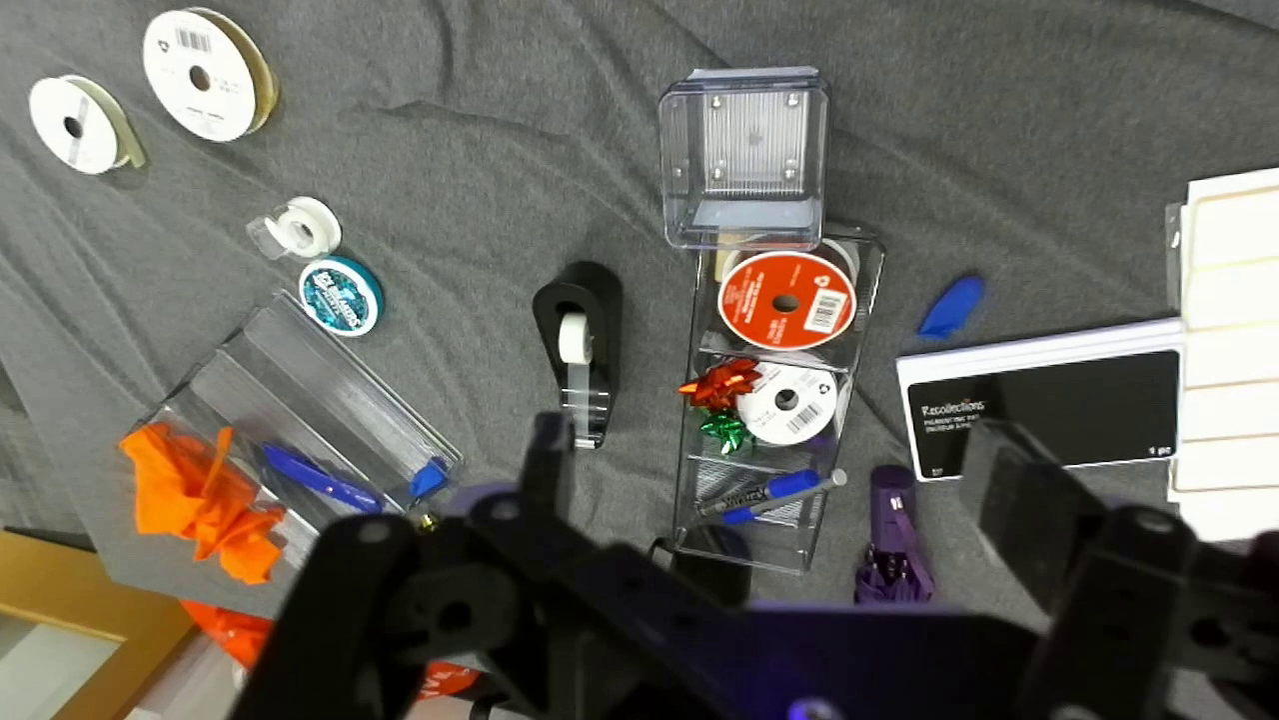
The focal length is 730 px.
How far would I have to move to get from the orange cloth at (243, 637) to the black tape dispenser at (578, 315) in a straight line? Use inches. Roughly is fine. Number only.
67
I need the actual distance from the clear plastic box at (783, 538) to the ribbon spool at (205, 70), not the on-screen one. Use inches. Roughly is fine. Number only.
26
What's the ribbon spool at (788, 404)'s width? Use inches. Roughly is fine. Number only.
3
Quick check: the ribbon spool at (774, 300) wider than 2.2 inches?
Yes
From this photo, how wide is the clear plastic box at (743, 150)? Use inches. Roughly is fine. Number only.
4
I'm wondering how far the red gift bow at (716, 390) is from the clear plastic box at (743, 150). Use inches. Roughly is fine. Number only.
8
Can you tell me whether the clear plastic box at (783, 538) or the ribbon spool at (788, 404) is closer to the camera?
ribbon spool
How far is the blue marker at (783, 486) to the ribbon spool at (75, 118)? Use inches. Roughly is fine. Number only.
27
